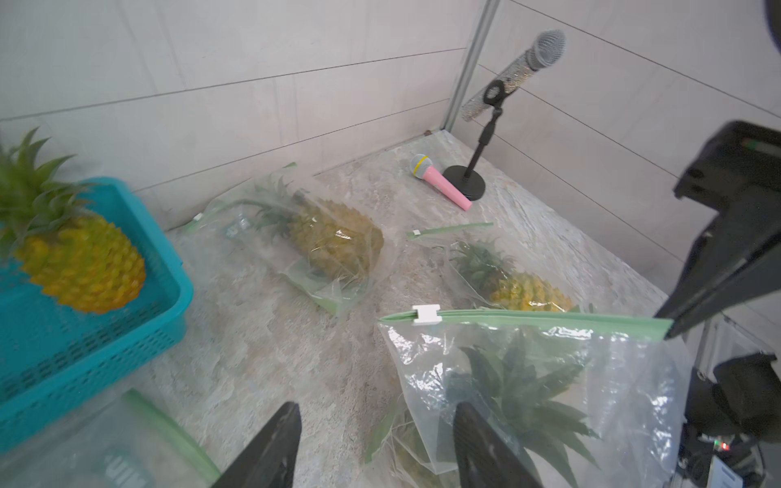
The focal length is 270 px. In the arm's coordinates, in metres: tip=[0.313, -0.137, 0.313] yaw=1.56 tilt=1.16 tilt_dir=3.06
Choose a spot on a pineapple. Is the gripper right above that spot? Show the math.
Pineapple: at (77, 255)
Where the gripper would land: (339, 469)
Gap right in the picture: about -0.310 m
Gap up in the picture: about 0.173 m
Picture right, in the arm's axes = (cos(yaw), sin(yaw)) = (cos(1.56), sin(1.56)) = (0.011, 1.000)
Picture up, in the arm's axes = (-sin(yaw), cos(yaw)) = (-1.000, 0.011)
Move = gap right * picture right + gap up * picture up = -0.310 * (0.011, 1.000) + 0.173 * (-1.000, 0.011) = (-0.176, -0.308) m
Goal = tip + move = (0.313, -0.137) + (-0.176, -0.308) = (0.137, -0.445) m
Length of the move = sqrt((-0.176)^2 + (-0.308)^2) = 0.355 m
Lined up (within 0.02 m)? 0.355 >= 0.02, so no
